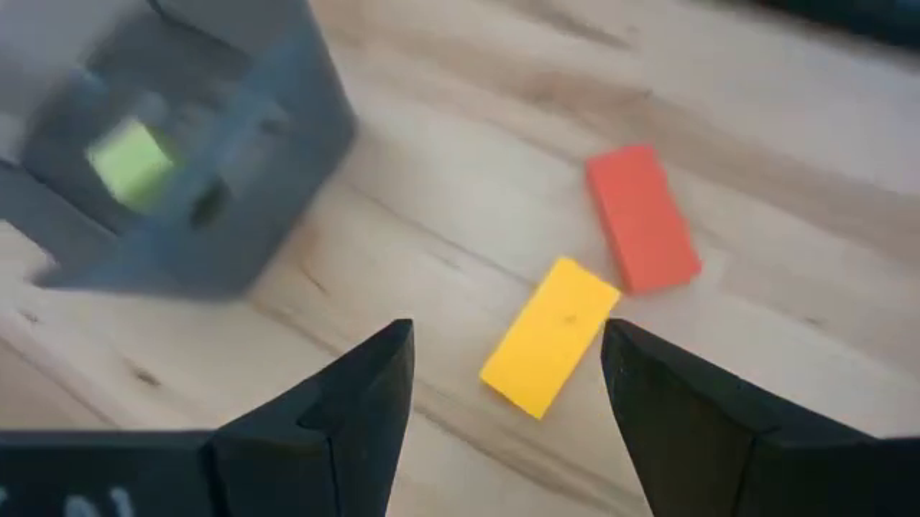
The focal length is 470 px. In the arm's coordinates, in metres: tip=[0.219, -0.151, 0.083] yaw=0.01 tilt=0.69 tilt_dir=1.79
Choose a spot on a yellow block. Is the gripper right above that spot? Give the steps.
Yellow block: pixel (552, 336)
Spot straight below the gripper: (527, 368)
Offset right in the picture ≈ 0.011 m
Offset up in the picture ≈ 0.012 m
Picture right, in the arm's axes = (cos(yaw), sin(yaw)) = (cos(0.01), sin(0.01)) = (1.000, 0.010)
Picture up, in the arm's axes = (-sin(yaw), cos(yaw)) = (-0.010, 1.000)
Move = offset right * picture right + offset up * picture up = 0.011 * (1.000, 0.010) + 0.012 * (-0.010, 1.000) = (0.011, 0.012) m
Target = tip + move = (0.219, -0.151) + (0.011, 0.012) = (0.230, -0.139) m
Length of the move = sqrt(0.011^2 + 0.012^2) = 0.016 m
Lined up (within 0.02 m)? 0.016 < 0.02, so yes
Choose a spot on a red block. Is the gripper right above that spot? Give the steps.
Red block: pixel (644, 217)
Spot straight below the gripper: (527, 368)
Offset right in the picture ≈ 0.052 m
Offset up in the picture ≈ 0.060 m
Picture right, in the arm's axes = (cos(yaw), sin(yaw)) = (cos(0.01), sin(0.01)) = (1.000, 0.010)
Picture up, in the arm's axes = (-sin(yaw), cos(yaw)) = (-0.010, 1.000)
Move = offset right * picture right + offset up * picture up = 0.052 * (1.000, 0.010) + 0.060 * (-0.010, 1.000) = (0.051, 0.061) m
Target = tip + move = (0.219, -0.151) + (0.051, 0.061) = (0.270, -0.090) m
Length of the move = sqrt(0.051^2 + 0.061^2) = 0.080 m
Lined up (within 0.02 m)? 0.080 >= 0.02, so no
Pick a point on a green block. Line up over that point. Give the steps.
Green block: pixel (130, 158)
Spot straight below the gripper: (527, 368)
Offset right in the picture ≈ -0.175 m
Offset up in the picture ≈ 0.093 m
Picture right, in the arm's axes = (cos(yaw), sin(yaw)) = (cos(0.01), sin(0.01)) = (1.000, 0.010)
Picture up, in the arm's axes = (-sin(yaw), cos(yaw)) = (-0.010, 1.000)
Move = offset right * picture right + offset up * picture up = -0.175 * (1.000, 0.010) + 0.093 * (-0.010, 1.000) = (-0.176, 0.091) m
Target = tip + move = (0.219, -0.151) + (-0.176, 0.091) = (0.043, -0.060) m
Length of the move = sqrt((-0.176)^2 + 0.091^2) = 0.198 m
Already lined up (within 0.02 m)? 0.198 >= 0.02, so no
